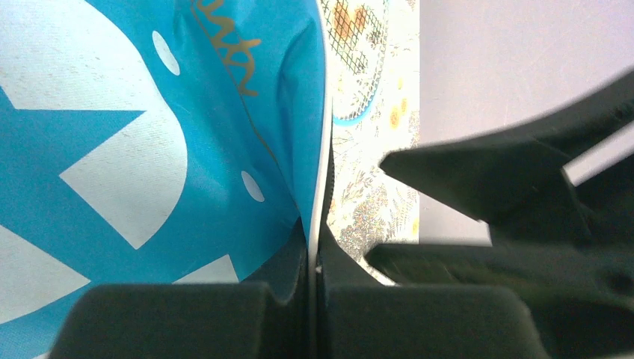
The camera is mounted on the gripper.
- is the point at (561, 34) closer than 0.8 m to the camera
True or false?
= true
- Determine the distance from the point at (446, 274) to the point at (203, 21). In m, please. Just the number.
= 0.207
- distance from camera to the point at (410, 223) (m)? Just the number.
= 0.603
